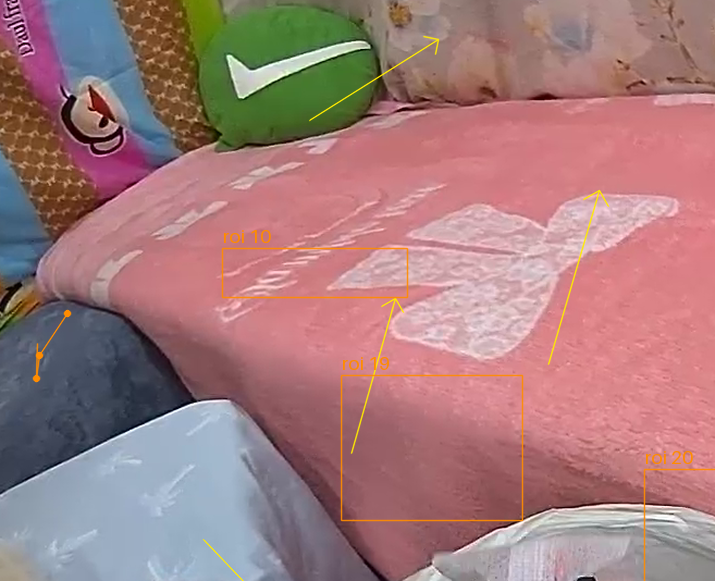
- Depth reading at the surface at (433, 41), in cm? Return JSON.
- {"result_cm": 114.8}
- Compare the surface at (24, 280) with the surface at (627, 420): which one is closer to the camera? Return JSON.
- {"result": "surface at (627, 420)"}
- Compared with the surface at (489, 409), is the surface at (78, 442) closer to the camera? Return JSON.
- {"result": false}
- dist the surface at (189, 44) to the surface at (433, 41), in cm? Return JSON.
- {"result_cm": 49.6}
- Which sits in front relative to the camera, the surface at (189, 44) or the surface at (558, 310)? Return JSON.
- {"result": "surface at (558, 310)"}
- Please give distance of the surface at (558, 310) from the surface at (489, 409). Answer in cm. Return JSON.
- {"result_cm": 10.2}
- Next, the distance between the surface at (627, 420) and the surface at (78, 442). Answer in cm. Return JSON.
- {"result_cm": 72.2}
